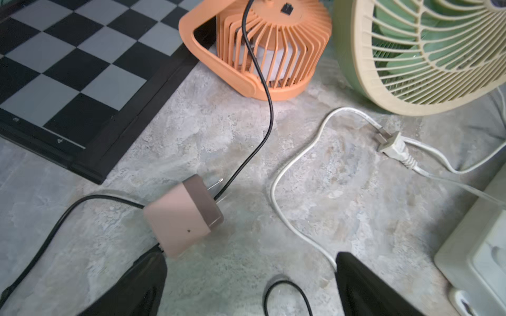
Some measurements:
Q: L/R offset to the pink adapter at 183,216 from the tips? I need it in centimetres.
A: 4.6 cm to the left
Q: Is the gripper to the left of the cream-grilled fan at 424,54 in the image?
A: yes
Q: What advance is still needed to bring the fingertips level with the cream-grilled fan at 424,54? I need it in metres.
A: about 0.127 m
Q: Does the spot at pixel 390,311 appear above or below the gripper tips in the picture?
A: below
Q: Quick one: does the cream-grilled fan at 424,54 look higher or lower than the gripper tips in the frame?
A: higher
